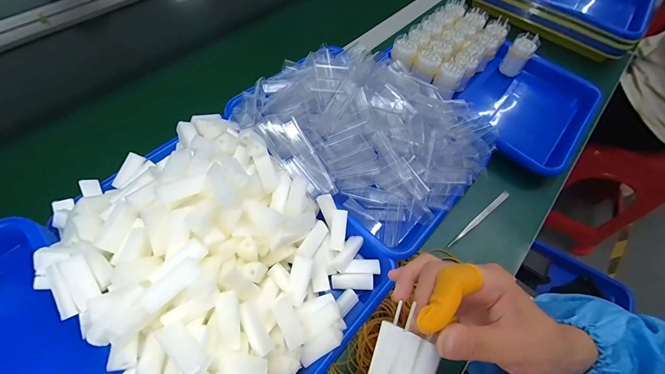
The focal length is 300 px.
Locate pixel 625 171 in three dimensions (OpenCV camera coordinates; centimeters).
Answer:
(94.6, -5.0, 95.7)

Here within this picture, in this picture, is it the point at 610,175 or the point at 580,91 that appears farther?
the point at 610,175

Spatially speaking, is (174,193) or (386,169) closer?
(174,193)

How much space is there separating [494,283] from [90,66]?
6.318ft

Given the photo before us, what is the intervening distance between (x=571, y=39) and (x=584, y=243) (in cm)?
86.7

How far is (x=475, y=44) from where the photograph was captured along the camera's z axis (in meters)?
0.498

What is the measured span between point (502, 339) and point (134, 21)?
222.8cm

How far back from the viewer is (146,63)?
169.3 cm

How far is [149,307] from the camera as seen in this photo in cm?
22.1

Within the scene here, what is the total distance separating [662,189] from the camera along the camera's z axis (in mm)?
951

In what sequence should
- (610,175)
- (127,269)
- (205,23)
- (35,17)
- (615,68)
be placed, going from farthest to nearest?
(205,23)
(35,17)
(610,175)
(615,68)
(127,269)

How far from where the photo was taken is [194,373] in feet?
0.678

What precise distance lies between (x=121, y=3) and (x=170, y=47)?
12.34 inches

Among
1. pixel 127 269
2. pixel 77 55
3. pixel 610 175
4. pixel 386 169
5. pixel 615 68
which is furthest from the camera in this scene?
pixel 77 55

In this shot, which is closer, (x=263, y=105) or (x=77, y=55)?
(x=263, y=105)

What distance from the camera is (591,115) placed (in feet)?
1.880

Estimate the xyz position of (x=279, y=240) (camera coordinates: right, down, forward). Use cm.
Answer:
(-5.1, 5.1, 28.4)

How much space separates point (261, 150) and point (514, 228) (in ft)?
1.233

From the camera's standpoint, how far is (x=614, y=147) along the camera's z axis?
0.916 metres

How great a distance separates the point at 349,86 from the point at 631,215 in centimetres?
121.6

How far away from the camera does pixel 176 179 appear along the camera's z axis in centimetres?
27.9

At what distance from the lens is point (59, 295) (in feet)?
0.796

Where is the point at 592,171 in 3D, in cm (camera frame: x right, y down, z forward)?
(88.1, -5.3, 100.2)
